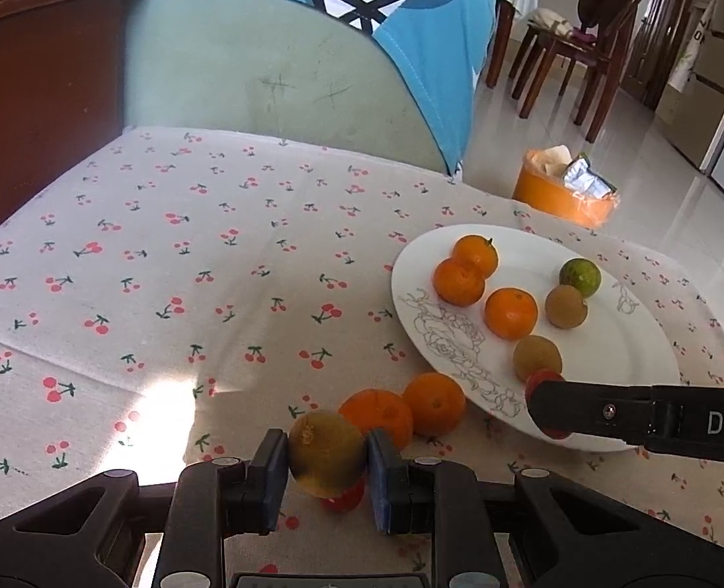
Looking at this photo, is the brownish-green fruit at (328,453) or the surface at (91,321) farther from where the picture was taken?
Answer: surface at (91,321)
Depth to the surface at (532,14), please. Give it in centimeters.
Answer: 203.0
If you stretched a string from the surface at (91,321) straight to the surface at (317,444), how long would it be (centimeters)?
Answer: 16.1
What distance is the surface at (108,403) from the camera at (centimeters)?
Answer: 19.6
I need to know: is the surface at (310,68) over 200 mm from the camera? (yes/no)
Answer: yes
